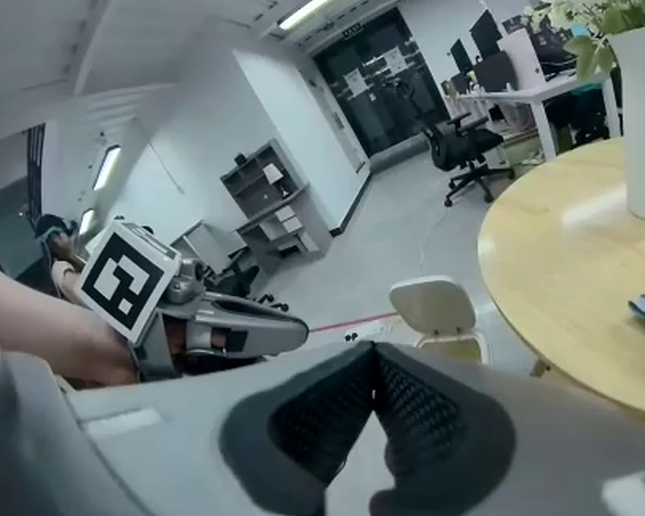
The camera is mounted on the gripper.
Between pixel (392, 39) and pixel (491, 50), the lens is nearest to pixel (491, 50).
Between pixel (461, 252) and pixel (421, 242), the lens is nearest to pixel (461, 252).
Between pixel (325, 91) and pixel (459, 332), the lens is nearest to pixel (459, 332).
